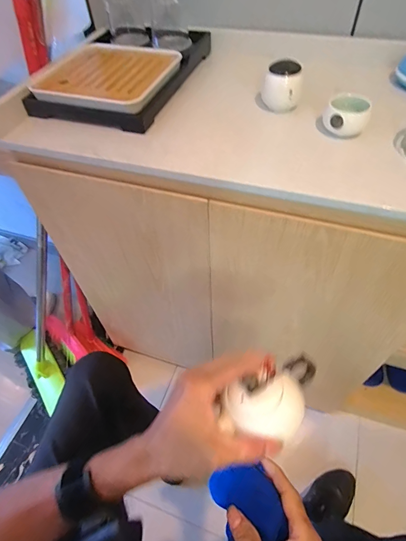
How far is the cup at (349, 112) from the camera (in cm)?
46.9
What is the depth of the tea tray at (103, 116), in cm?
59.8
